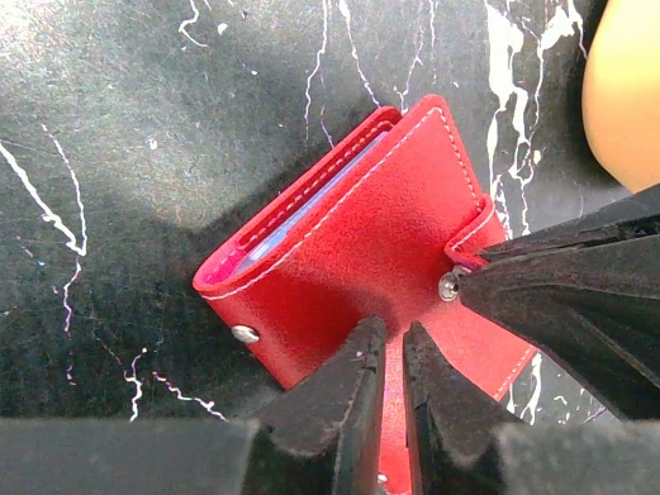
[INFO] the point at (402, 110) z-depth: 15.6 cm
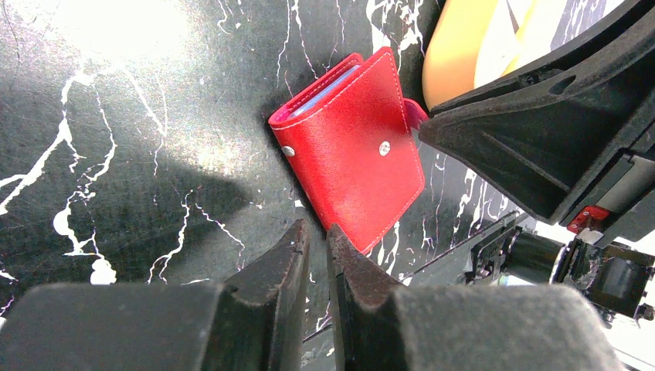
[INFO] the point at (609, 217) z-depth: 13.2 cm
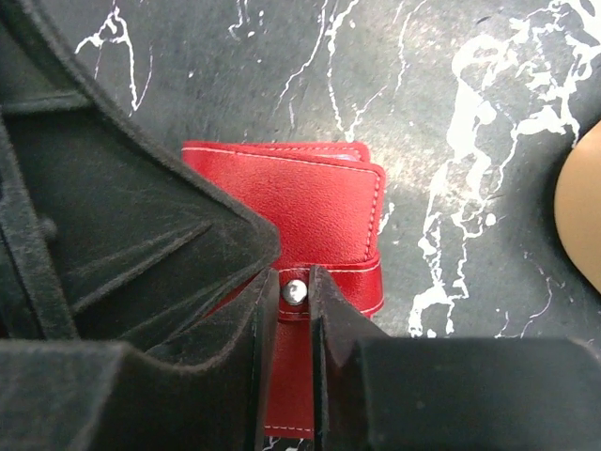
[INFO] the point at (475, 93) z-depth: 16.3 cm
